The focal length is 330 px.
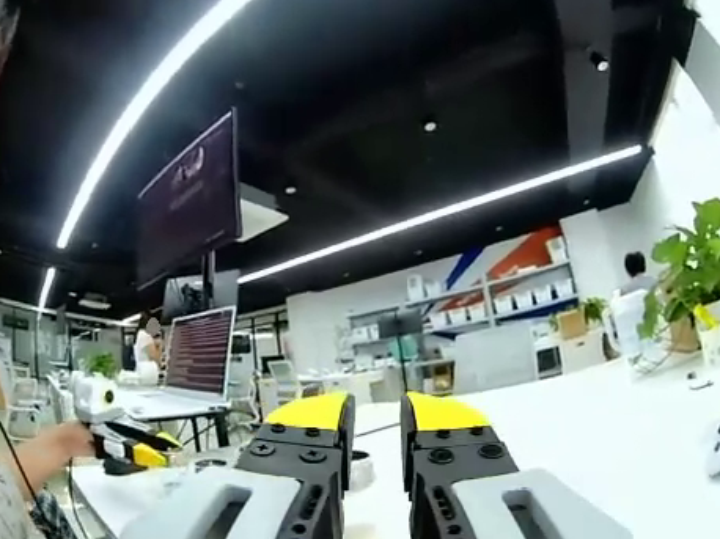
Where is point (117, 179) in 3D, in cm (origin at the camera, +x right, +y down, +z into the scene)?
(-260.9, -88.1, 272.6)

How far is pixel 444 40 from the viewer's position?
6.184 ft

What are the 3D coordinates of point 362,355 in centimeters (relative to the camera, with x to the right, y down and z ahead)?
(3.0, 149.6, 557.9)

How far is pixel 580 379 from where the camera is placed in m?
0.799

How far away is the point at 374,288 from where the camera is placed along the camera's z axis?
5980 millimetres

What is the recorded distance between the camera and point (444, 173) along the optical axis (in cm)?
362.6

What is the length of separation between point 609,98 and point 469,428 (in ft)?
12.253

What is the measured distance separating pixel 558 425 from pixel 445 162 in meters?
3.316

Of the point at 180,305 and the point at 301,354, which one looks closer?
the point at 180,305

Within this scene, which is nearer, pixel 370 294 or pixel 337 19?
pixel 337 19

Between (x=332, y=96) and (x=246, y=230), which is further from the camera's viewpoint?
(x=246, y=230)

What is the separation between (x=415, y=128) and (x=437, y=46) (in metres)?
0.947

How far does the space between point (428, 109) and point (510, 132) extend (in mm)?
1007

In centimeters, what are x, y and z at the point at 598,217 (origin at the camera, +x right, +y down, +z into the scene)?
(394.4, -79.0, 440.1)

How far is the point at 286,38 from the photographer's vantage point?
5.824 feet

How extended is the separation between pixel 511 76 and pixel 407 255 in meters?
3.751

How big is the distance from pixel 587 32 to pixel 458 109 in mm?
1383

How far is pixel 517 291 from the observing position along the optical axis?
16.201ft

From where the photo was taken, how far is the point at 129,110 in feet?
5.278

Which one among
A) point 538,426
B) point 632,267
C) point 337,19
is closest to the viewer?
point 538,426

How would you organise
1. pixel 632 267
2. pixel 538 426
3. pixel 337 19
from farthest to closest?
pixel 632 267, pixel 337 19, pixel 538 426

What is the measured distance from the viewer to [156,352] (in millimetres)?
2486

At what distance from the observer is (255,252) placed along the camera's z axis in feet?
16.131
